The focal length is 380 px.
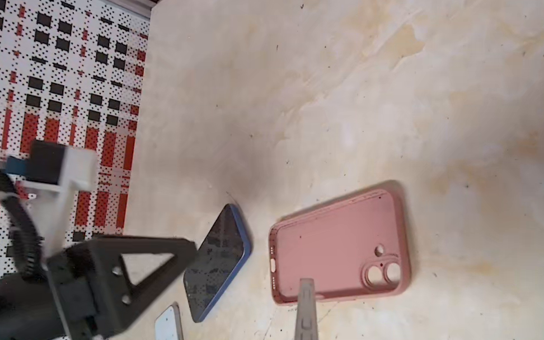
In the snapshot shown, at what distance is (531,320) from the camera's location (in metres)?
0.196

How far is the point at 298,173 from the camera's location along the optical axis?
14.45 inches

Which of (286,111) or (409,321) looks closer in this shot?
(409,321)

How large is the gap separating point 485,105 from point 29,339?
1.144 ft

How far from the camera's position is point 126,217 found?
2.425 feet

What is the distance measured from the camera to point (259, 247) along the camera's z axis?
0.397 meters

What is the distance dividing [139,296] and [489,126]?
0.885ft

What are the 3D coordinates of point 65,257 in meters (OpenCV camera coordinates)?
(-0.143, 0.058, 0.266)

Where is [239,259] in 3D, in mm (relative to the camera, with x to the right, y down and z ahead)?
(-34, 93, 406)

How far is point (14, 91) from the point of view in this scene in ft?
2.307

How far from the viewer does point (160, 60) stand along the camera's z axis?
706 mm

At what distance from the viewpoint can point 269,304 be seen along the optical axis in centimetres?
37.1

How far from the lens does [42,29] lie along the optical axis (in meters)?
0.731

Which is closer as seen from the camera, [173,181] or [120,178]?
[173,181]

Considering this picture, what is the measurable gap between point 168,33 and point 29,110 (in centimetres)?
28.6

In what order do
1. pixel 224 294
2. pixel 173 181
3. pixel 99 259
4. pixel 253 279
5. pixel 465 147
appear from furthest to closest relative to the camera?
pixel 173 181, pixel 224 294, pixel 253 279, pixel 99 259, pixel 465 147

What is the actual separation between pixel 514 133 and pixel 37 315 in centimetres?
33.9

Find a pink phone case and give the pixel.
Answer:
(341, 249)
